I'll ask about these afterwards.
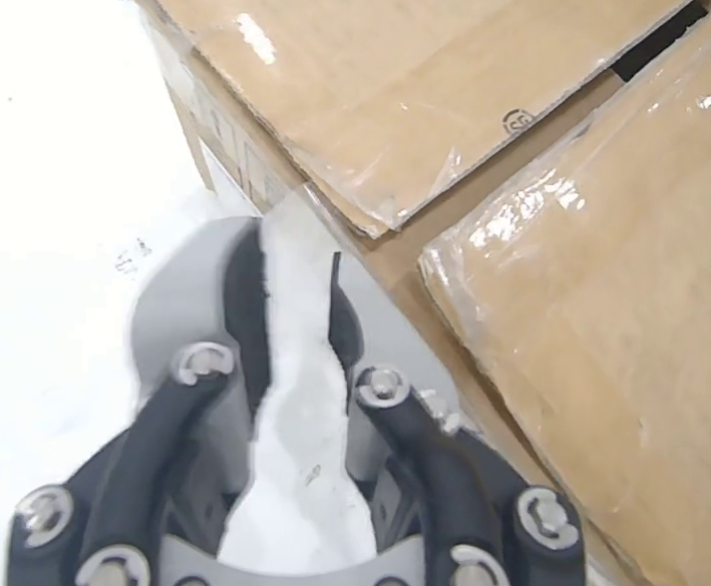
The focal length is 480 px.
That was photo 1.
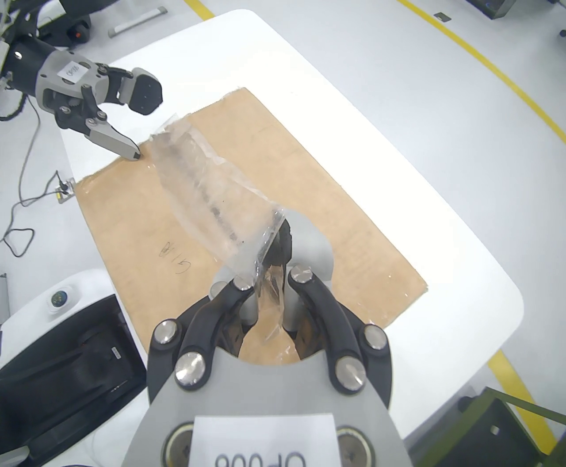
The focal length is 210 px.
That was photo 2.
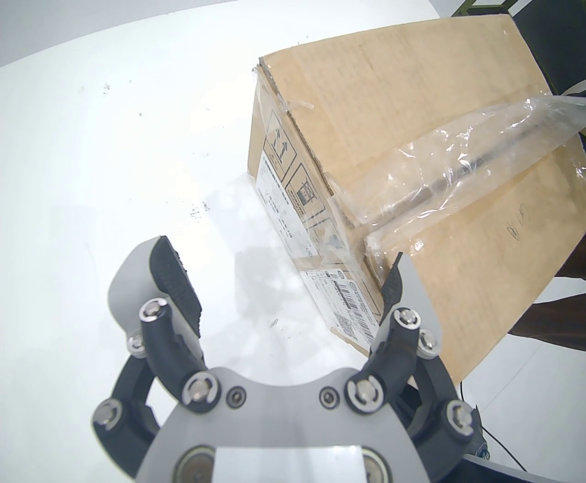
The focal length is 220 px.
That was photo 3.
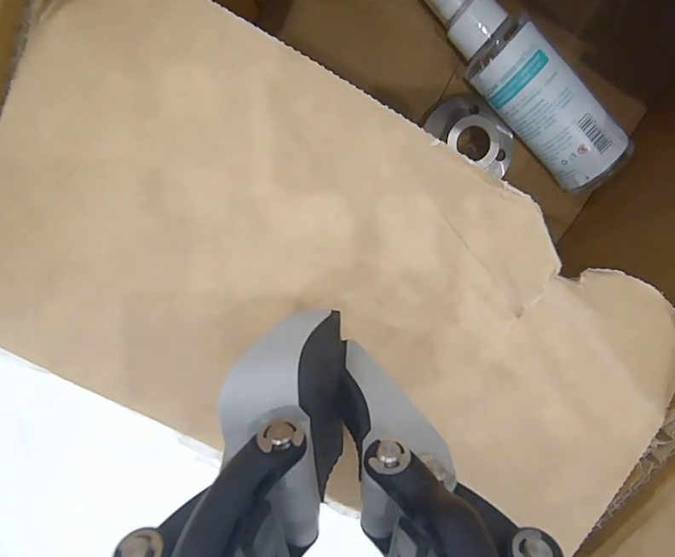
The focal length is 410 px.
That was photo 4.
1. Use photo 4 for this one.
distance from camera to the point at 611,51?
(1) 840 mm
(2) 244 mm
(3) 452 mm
2
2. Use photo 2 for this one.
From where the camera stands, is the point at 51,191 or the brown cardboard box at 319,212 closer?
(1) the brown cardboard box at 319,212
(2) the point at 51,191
1
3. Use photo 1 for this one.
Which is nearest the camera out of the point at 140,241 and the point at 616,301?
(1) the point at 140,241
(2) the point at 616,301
2
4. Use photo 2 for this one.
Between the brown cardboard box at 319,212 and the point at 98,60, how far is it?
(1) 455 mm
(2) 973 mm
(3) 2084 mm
3
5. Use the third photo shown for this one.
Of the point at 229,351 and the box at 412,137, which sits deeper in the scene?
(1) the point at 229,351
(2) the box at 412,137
1
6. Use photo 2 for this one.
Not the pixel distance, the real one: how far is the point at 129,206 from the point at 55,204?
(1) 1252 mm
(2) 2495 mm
1
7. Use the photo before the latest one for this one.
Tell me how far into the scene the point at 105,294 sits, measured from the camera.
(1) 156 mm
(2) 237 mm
2
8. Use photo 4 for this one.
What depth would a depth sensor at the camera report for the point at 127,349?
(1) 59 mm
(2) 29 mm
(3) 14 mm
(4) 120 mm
4
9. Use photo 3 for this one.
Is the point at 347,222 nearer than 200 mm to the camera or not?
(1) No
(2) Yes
2
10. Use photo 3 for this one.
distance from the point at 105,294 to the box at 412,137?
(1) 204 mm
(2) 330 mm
2
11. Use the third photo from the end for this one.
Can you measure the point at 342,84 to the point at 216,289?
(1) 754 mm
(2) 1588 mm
2
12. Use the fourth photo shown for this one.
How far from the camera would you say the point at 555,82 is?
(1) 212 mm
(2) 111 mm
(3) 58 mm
1
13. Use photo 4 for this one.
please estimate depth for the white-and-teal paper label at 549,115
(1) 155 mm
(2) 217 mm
2
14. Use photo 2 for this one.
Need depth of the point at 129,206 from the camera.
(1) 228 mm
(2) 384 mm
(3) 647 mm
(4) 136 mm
1
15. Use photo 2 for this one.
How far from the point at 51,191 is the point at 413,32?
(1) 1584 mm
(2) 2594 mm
2
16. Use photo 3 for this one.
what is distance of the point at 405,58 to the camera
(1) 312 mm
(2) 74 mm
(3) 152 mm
3
